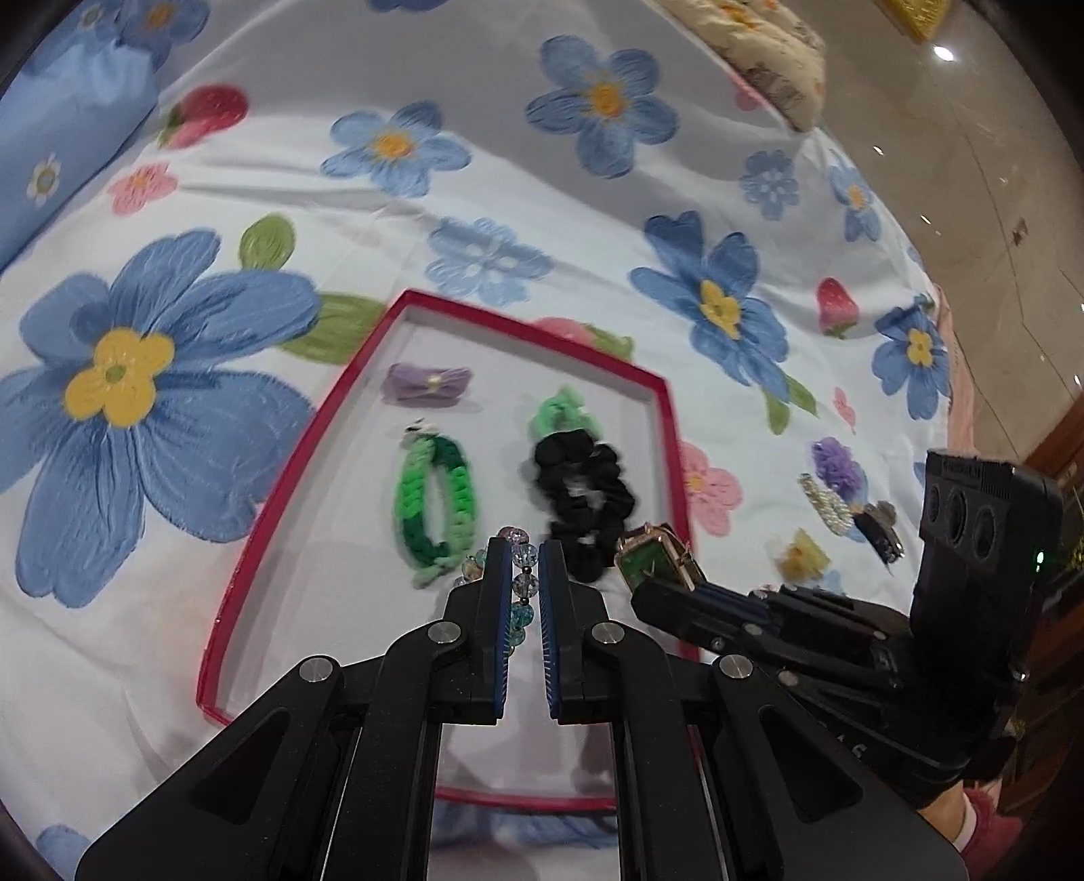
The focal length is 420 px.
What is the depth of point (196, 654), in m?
0.119
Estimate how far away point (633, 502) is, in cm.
23.7
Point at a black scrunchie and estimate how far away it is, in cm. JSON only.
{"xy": [566, 457], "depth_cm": 24.4}
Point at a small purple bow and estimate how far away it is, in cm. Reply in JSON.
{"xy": [408, 380], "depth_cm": 24.1}
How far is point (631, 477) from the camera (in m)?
0.275
